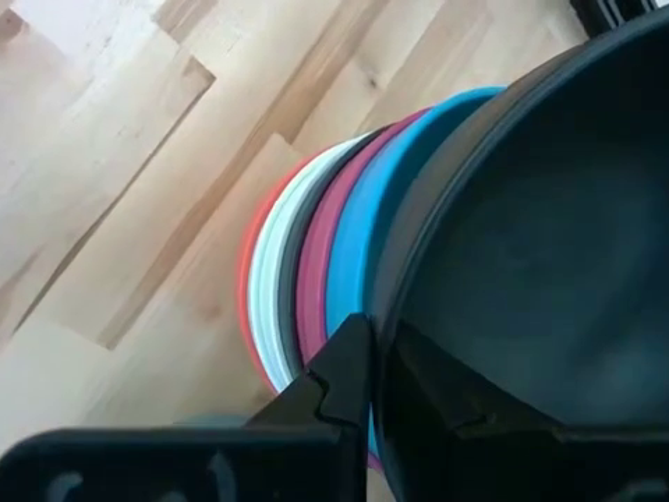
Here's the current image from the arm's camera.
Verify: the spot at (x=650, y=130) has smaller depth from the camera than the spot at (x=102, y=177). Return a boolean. True
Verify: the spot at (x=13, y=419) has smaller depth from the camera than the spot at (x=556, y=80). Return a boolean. False
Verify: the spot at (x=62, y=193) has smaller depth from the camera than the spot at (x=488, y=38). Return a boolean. True
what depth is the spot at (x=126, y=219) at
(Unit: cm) 23.6 cm
